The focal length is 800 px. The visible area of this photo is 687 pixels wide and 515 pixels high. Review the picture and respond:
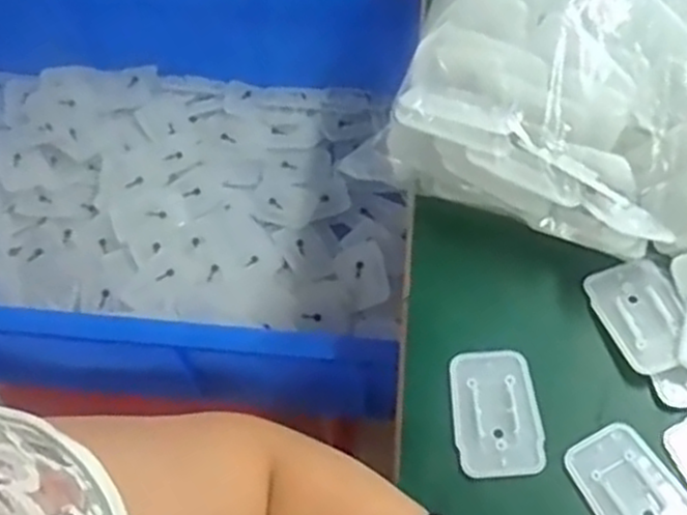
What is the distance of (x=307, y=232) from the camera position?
751 millimetres

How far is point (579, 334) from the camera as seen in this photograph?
17.76 inches

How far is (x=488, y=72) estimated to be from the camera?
466 millimetres

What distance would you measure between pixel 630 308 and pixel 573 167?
85 mm

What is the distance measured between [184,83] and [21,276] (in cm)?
25.3

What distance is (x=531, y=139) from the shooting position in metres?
0.455

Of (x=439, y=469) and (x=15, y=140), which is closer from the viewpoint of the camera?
(x=439, y=469)

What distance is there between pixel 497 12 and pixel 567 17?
0.043m

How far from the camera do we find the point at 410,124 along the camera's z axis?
1.490 ft

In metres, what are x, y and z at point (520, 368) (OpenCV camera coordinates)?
(0.097, 0.061, 0.439)

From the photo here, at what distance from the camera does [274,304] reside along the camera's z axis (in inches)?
27.06

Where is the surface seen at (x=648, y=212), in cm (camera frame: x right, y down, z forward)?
(17.0, -2.5, 44.9)

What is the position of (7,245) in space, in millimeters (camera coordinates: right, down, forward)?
(-302, -11, 724)

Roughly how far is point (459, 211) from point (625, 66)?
0.126 metres

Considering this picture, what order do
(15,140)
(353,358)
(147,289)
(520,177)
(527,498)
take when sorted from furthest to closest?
(15,140), (147,289), (353,358), (520,177), (527,498)

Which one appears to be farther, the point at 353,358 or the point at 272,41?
the point at 272,41

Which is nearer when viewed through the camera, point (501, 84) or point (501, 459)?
point (501, 459)

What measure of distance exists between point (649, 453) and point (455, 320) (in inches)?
4.82

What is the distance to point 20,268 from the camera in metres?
0.712

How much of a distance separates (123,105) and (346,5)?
0.239 metres

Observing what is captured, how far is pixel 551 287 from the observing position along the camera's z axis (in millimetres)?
465

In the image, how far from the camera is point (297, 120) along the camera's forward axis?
81.7 centimetres

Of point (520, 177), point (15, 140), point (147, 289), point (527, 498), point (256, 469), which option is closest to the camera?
point (256, 469)
